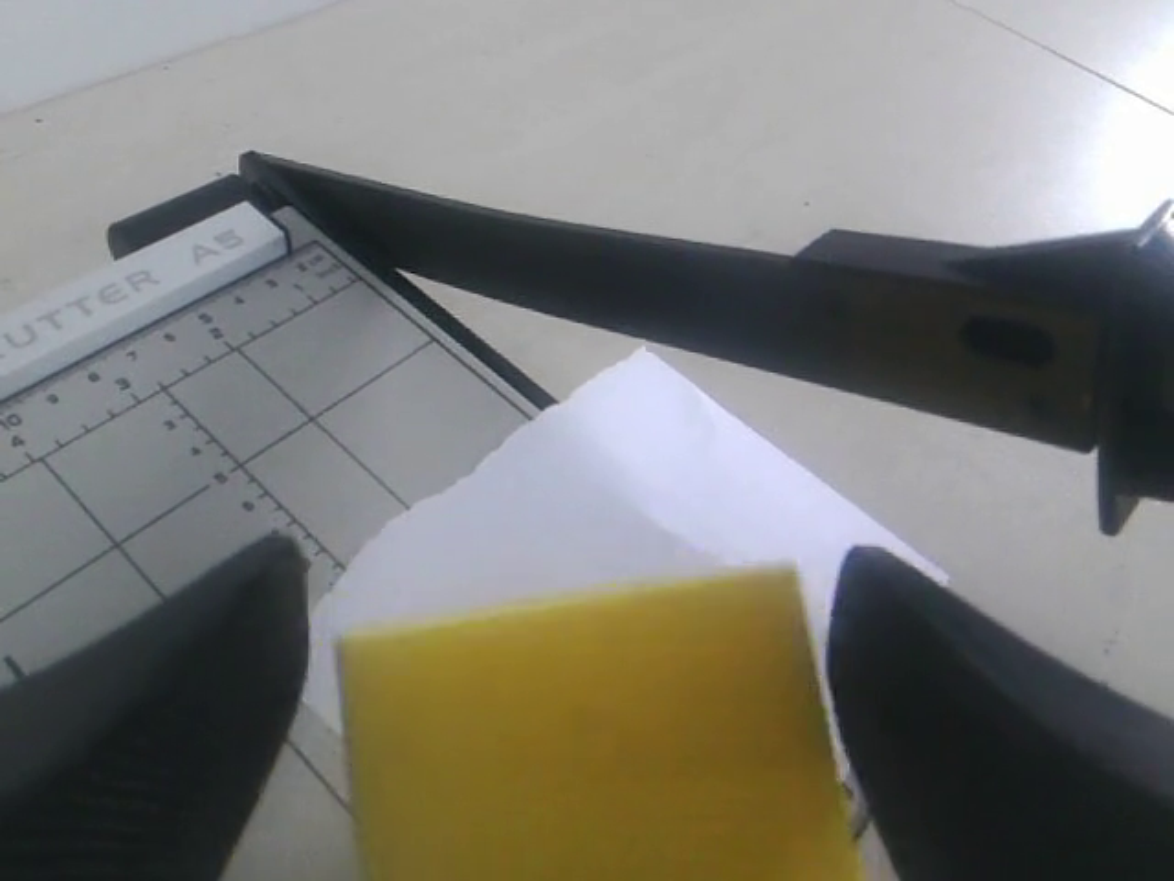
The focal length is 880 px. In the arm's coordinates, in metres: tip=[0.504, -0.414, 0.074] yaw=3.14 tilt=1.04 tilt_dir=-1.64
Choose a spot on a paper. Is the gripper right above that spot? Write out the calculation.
Paper: pixel (633, 481)
Spot straight below the gripper: (563, 634)
Gap right in the image ≈ 0.024 m
Gap up in the image ≈ 0.067 m
Image right, in the arm's axes = (cos(yaw), sin(yaw)) = (cos(3.14), sin(3.14)) = (-1.000, 0.002)
Image up, in the arm's axes = (-sin(yaw), cos(yaw)) = (-0.002, -1.000)
Move = gap right · image right + gap up · image up = 0.024 · (-1.000, 0.002) + 0.067 · (-0.002, -1.000) = (-0.024, -0.067) m
Goal = tip + move = (0.504, -0.414) + (-0.024, -0.067) = (0.480, -0.481) m
Distance to move = √((-0.024)² + (-0.067)²) = 0.071 m
Lined up (within 0.02 m)? 0.071 ≥ 0.02, so no
